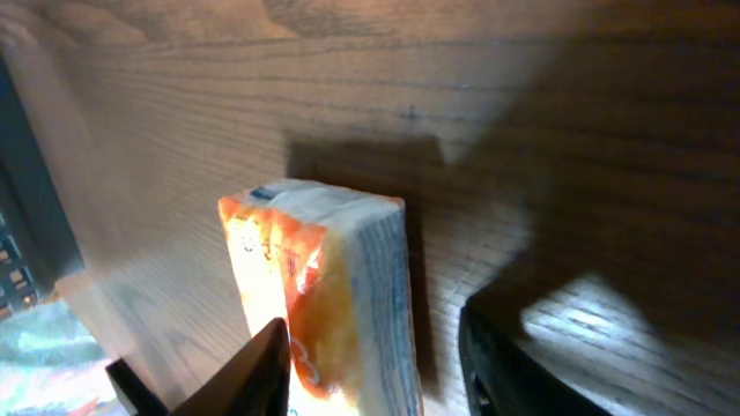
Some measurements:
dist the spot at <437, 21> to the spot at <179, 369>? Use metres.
about 0.341 m
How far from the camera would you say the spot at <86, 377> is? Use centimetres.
about 80.2 cm
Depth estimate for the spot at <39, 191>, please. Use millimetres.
about 370 mm
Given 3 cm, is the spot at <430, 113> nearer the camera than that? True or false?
false
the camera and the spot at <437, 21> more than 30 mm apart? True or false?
true
